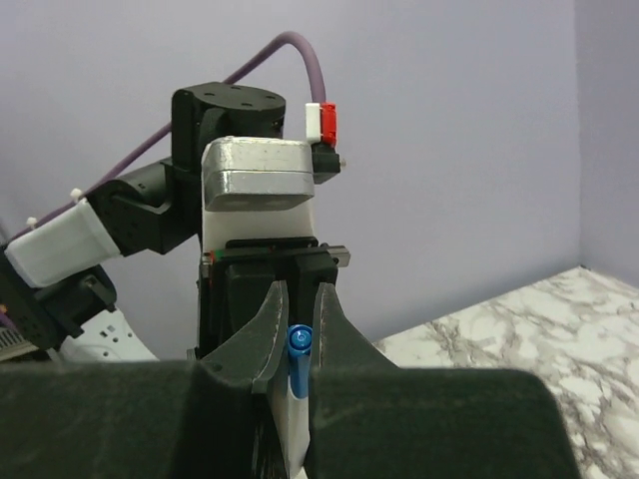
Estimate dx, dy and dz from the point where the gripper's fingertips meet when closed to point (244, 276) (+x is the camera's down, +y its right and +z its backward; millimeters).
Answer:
(-4, -29, -26)

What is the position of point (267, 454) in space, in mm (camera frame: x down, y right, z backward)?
(36, -9, -66)

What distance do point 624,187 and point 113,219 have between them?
0.842 meters

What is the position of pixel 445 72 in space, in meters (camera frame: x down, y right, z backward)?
(-0.293, 0.214, -0.673)

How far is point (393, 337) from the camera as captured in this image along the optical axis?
0.741 m

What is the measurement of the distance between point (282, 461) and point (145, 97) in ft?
2.074

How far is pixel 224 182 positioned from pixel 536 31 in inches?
29.74

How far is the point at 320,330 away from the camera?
96mm

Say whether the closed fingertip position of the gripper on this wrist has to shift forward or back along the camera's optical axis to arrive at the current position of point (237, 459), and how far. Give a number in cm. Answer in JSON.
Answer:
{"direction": "back", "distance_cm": 9.8}

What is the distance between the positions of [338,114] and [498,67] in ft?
0.993

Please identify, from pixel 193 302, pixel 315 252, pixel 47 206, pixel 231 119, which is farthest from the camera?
pixel 193 302

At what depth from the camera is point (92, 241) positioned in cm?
32.2

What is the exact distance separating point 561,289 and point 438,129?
38.8 cm

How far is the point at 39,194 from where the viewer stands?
0.605 meters

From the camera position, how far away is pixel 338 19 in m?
0.609

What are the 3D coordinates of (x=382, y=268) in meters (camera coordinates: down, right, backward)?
(0.054, 0.121, -0.785)

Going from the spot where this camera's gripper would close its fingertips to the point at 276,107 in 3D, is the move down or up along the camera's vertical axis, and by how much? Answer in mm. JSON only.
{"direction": "up", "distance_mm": 100}

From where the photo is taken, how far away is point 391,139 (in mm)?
694

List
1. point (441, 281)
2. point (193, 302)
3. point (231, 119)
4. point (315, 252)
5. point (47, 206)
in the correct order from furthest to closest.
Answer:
point (441, 281), point (193, 302), point (47, 206), point (231, 119), point (315, 252)

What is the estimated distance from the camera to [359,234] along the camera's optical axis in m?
0.747

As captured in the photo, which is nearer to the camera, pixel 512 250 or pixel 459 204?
pixel 459 204

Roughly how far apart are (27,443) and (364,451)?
0.027 m

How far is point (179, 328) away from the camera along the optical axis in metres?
0.747

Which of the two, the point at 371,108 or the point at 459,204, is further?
the point at 459,204

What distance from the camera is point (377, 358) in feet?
0.258

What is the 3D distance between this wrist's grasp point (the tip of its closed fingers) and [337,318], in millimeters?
46
